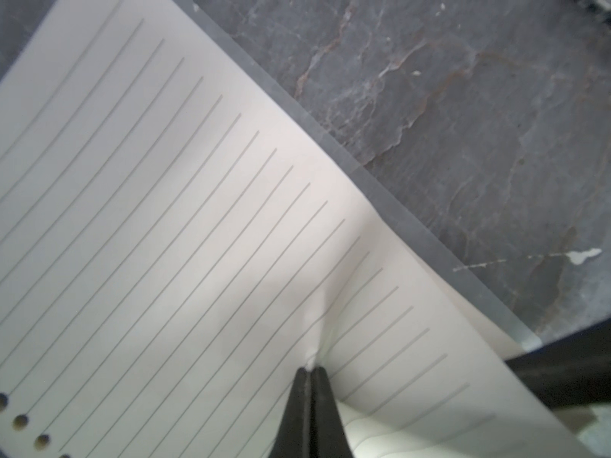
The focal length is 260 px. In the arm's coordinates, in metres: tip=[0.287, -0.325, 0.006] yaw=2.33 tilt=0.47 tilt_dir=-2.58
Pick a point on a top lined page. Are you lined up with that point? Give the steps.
Top lined page: pixel (146, 237)
Where the gripper would land: (312, 376)
Error right in the image ≈ -0.057 m
Error up in the image ≈ 0.049 m
Image right, in the arm's axes = (cos(yaw), sin(yaw)) = (cos(2.33), sin(2.33)) = (-0.688, 0.725)
Image up, in the arm's axes = (-sin(yaw), cos(yaw)) = (-0.725, -0.688)
Move = error right × image right + error up × image up = -0.057 × (-0.688, 0.725) + 0.049 × (-0.725, -0.688) = (0.004, -0.075) m
New position = tip + move = (0.287, -0.325) + (0.004, -0.075) = (0.291, -0.400) m
Length of the move = √(0.004² + (-0.075)²) = 0.075 m
Lined up (within 0.02 m)? 0.075 ≥ 0.02, so no
